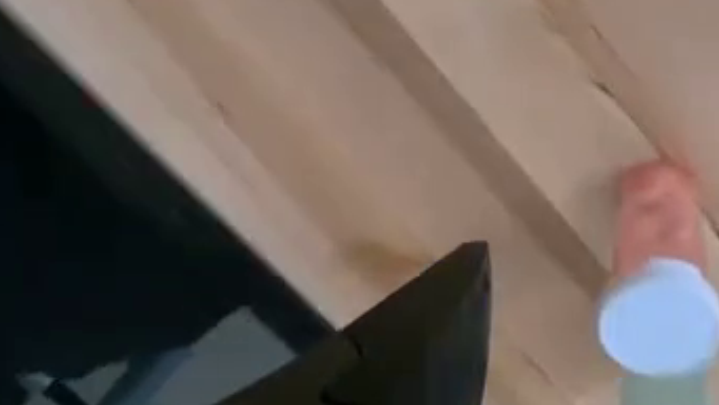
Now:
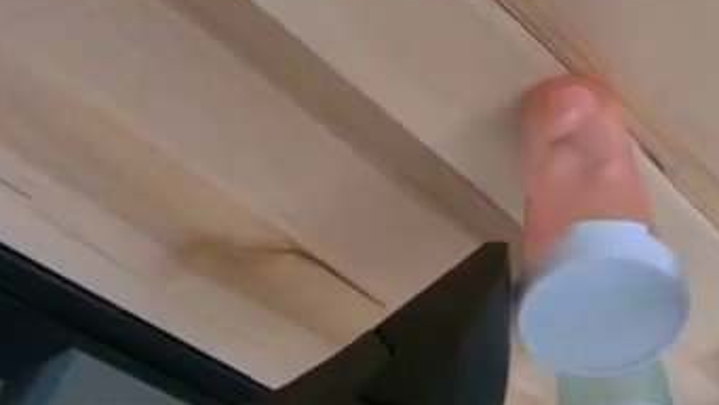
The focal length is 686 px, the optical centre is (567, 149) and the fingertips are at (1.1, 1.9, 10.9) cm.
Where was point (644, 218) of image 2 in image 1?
[700, 264]
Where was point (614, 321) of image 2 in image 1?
[668, 333]
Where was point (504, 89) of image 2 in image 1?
[611, 165]
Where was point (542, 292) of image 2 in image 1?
[619, 304]
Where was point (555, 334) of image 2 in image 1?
[627, 333]
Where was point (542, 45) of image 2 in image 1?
[644, 135]
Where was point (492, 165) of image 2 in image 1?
[594, 223]
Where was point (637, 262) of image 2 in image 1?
[688, 290]
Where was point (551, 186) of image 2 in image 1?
[634, 239]
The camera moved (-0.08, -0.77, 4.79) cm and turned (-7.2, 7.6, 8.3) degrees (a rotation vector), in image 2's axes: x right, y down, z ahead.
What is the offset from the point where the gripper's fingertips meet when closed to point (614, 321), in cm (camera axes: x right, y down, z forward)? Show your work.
Same point in image 1: (668, 333)
Lens distortion: small
With the camera's turn undone = (668, 333) rotated by (7.2, -7.6, -8.3) degrees = (594, 232)
Disparity in y = 232 - 321 = -89 px
Pixels from centre = 232 - 149 = 83 px
Depth = (focal length * move down - pixels from centre * move ahead) / disparity = (686 * (-0.77) - 83 * 4.79) / (-89) = (-528.22 - 397.57) / (-89) = -925.79 / (-89) = 10.4 cm
Right of the camera = (x - centre x) * depth / focal length = (614 - 567) * 10.4 / 686 = 0.7 cm
Down from the camera = (y - centre y) * depth / focal length = (321 - 149) * 10.4 / 686 = 2.6 cm
Offset = (right, down, depth) - fingertips = (0.7, 2.6, 10.4) - (1.1, 1.9, 10.9) = (-0.4, 0.7, -0.5) cm
Is that point where the fingertips would close? yes
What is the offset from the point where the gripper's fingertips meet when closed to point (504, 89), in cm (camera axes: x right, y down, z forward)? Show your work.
Same point in image 1: (611, 165)
Lens distortion: small
With the camera's turn undone = (611, 165) rotated by (7.2, -7.6, -8.3) degrees = (516, 79)
Disparity in x = 516 - 504 = 12 px
Pixels from centre = 516 - 567 = -51 px
Depth = (focal length * move right - pixels from centre * move ahead) / disparity = (686 * (-0.08) - (-51) * 4.79) / 12 = (-54.88 - (-244.29)) / 12 = 189.41 / 12 = 15.8 cm
Right of the camera = (x - centre x) * depth / focal length = (504 - 567) * 15.8 / 686 = -1.5 cm
Down from the camera = (y - centre y) * depth / focal length = (89 - 149) * 15.8 / 686 = -1.4 cm
Offset = (right, down, depth) - fingertips = (-1.5, -1.4, 15.8) - (1.1, 1.9, 10.9) = (-2.6, -3.3, 4.9) cm
Is that point where the fingertips would close? no
